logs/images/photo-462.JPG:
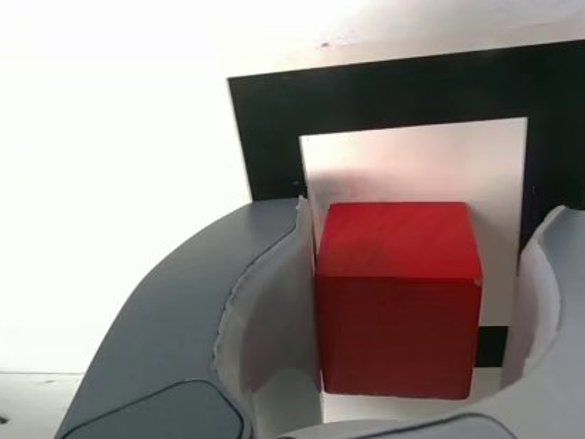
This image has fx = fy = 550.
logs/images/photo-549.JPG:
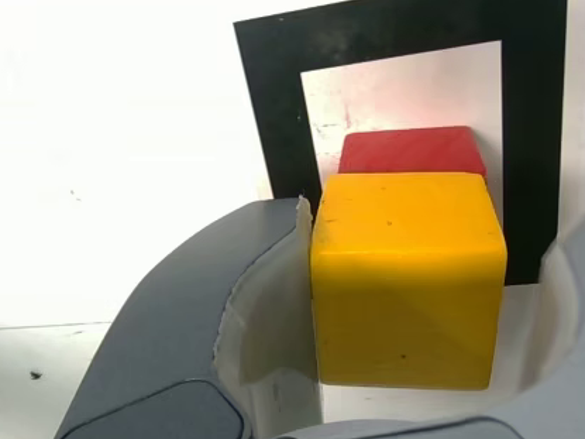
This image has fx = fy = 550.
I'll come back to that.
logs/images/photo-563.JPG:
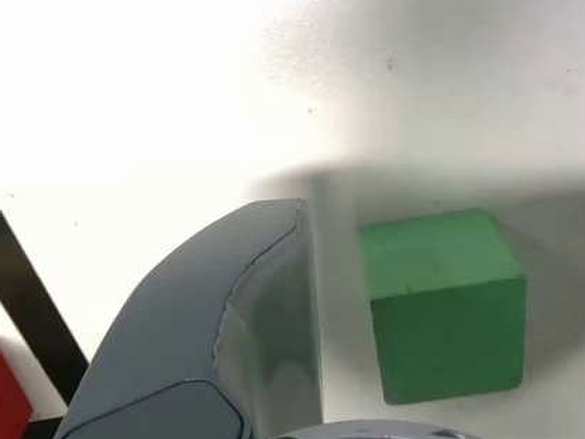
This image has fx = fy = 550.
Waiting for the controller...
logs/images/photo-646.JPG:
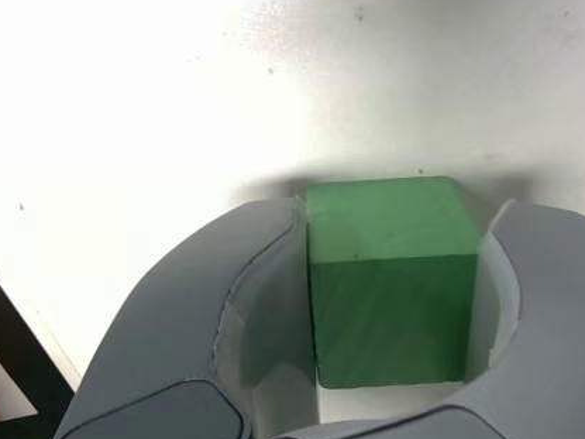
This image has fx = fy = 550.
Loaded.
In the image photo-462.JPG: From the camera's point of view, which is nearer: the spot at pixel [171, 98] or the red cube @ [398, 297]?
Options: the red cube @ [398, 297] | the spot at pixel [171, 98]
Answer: the red cube @ [398, 297]
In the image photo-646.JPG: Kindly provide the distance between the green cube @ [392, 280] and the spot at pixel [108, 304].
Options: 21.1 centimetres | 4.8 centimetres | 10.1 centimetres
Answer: 10.1 centimetres
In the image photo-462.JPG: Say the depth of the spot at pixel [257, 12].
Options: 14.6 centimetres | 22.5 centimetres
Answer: 14.6 centimetres
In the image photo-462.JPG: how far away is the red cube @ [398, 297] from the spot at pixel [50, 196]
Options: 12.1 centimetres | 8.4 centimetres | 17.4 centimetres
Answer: 12.1 centimetres
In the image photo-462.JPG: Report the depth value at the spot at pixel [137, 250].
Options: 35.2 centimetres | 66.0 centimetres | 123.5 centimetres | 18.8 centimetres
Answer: 18.8 centimetres
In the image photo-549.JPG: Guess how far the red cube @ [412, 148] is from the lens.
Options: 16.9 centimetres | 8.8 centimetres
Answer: 16.9 centimetres
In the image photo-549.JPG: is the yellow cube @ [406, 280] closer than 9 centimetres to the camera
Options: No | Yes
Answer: No
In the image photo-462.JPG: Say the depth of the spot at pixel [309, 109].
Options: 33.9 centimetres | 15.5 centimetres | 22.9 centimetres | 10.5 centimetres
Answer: 15.5 centimetres
